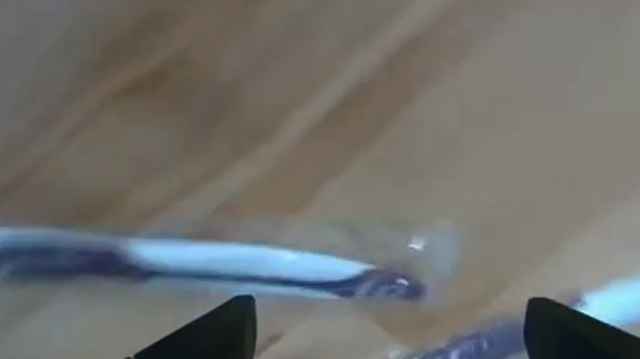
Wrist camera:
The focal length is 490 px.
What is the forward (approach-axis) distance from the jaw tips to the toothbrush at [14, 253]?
~7 millimeters
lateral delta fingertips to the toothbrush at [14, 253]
86 millimeters to the left
